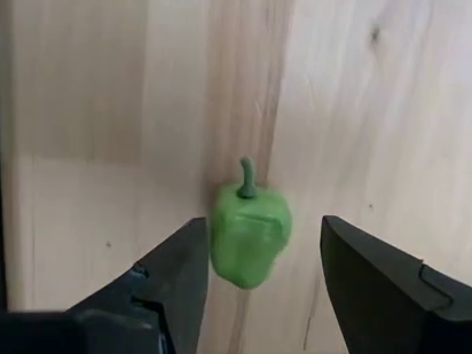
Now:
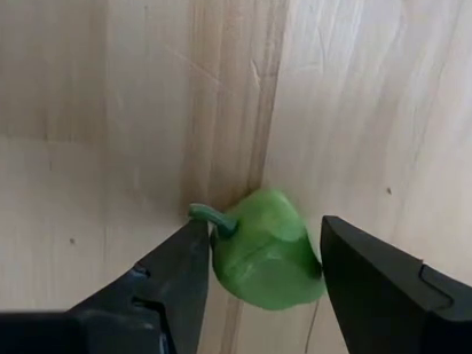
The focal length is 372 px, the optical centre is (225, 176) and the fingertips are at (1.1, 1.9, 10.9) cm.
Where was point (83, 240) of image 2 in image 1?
[118, 243]
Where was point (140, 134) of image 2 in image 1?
[167, 153]
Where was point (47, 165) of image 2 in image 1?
[92, 182]
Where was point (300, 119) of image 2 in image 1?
[296, 145]
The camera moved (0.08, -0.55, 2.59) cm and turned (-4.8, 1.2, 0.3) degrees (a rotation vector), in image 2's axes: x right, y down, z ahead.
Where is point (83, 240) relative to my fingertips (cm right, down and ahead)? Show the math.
Match in image 1: (118, 243)
Lens distortion: small
Corrected for the turn = (118, 243) rotated by (4.8, -1.2, -0.3) degrees = (111, 212)
Parallax in x = 111 − 83 = 28 px
Pixels from centre = 111 − 225 = -114 px
Depth = (focal length × move right − pixels from centre × move ahead) ÷ parallax = (372 × 0.08 − (-114) × 2.59) ÷ 28 = (29.76 − (-295.26)) ÷ 28 = 325.02 ÷ 28 = 11.6 cm
Right of the camera = (x − centre x) × depth ÷ focal length = (83 − 225) × 11.6 ÷ 372 = -4.4 cm
Down from the camera = (y − centre y) × depth ÷ focal length = (240 − 176) × 11.6 ÷ 372 = 2.0 cm
Offset = (right, down, depth) − fingertips = (-4.4, 2.0, 11.6) − (1.1, 1.9, 10.9) = (-5.5, 0.1, 0.7) cm
Would the fingertips close on that exact spot? no
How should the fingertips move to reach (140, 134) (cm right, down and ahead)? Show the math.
Match in image 1: (167, 153)
Lens distortion: small
Corrected for the turn = (167, 153) rotated by (4.8, -1.2, -0.3) degrees = (158, 122)
Parallax in x = 158 − 140 = 18 px
Pixels from centre = 158 − 225 = -67 px
Depth = (focal length × move right − pixels from centre × move ahead) ÷ parallax = (372 × 0.08 − (-67) × 2.59) ÷ 18 = (29.76 − (-173.53)) ÷ 18 = 203.29 ÷ 18 = 11.3 cm
Right of the camera = (x − centre x) × depth ÷ focal length = (140 − 225) × 11.3 ÷ 372 = -2.6 cm
Down from the camera = (y − centre y) × depth ÷ focal length = (134 − 176) × 11.3 ÷ 372 = -1.3 cm
Offset = (right, down, depth) − fingertips = (-2.6, -1.3, 11.3) − (1.1, 1.9, 10.9) = (-3.7, -3.2, 0.4) cm
Would the fingertips close on that exact spot? no
